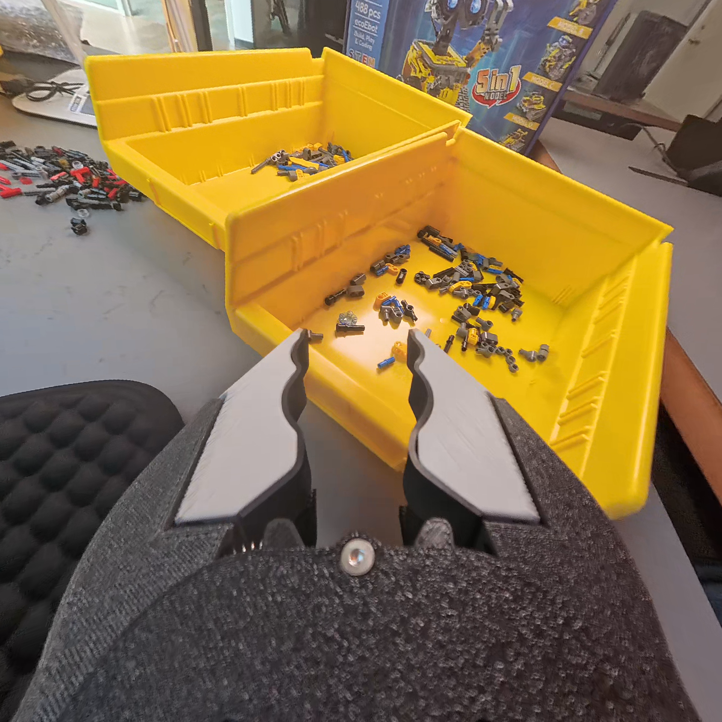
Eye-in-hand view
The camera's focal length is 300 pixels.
How far away does the yellow bin at (609,351) sit from the point where this was shot? A rough figure will do. -> About 0.19 m
What's the range from the camera to the point at (549,308)? A rough figure will do. -> About 0.32 m
How far is the black padded mat at (66,449) from me, looking through this camera? A rough figure will do. -> About 0.15 m
